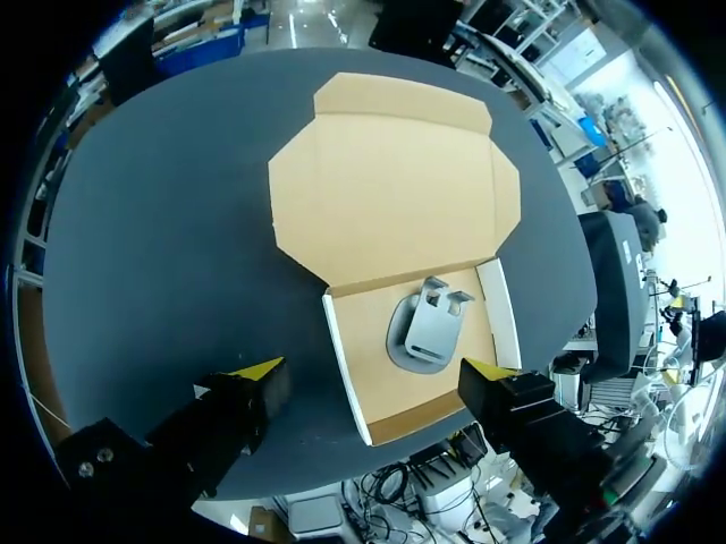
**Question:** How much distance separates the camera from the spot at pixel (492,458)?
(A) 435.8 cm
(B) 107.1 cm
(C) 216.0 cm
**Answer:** B

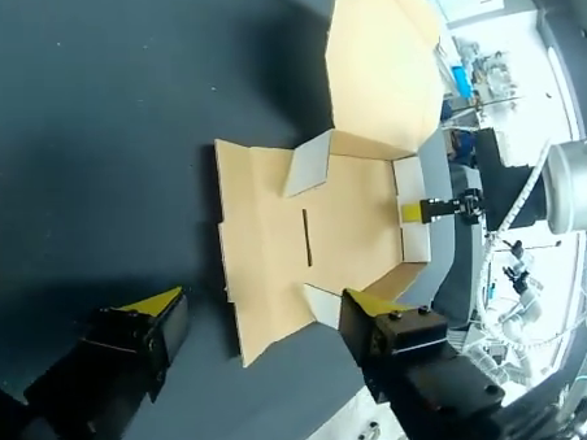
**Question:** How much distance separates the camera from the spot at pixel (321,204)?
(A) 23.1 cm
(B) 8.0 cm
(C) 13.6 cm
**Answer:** A

